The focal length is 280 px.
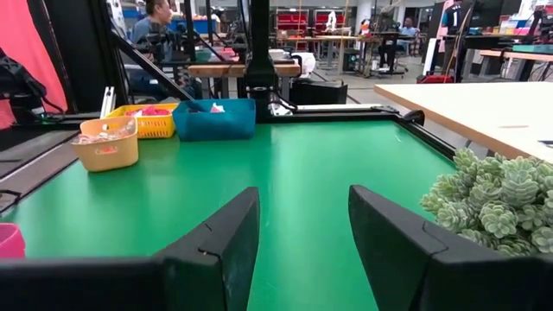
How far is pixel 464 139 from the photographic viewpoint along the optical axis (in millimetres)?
696

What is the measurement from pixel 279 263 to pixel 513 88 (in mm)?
1246

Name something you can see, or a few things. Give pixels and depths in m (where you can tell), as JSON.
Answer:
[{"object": "orange tray", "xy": [106, 155], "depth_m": 0.509}, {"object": "yellow tray", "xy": [152, 130], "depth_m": 0.667}, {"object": "blue tray", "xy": [212, 123], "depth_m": 0.652}, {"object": "person", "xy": [148, 31]}]

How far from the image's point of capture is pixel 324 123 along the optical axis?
2.610ft

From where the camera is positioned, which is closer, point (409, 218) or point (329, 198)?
point (409, 218)

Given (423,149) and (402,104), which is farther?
(402,104)

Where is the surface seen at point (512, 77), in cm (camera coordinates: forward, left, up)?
(278.5, -237.9, 76.2)

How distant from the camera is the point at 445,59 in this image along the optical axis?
3426mm

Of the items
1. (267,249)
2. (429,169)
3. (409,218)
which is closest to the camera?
(409,218)

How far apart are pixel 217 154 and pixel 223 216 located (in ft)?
1.750

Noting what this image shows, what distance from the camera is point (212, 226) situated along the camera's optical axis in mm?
72

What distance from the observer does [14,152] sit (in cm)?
59.6

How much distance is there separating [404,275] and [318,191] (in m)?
0.390

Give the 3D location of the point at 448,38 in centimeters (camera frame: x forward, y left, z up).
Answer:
(338.6, -210.8, 140.1)

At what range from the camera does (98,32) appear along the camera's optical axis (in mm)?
672

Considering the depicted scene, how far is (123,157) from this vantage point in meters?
0.527

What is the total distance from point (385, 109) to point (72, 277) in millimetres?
917

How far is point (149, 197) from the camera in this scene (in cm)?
44.2
